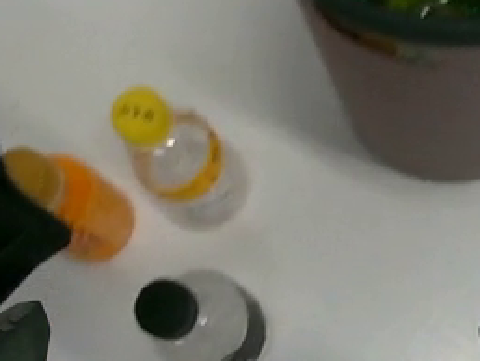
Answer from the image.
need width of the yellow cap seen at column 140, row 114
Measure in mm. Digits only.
34
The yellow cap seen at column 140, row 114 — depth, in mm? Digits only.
406
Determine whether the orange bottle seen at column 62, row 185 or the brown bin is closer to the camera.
brown bin
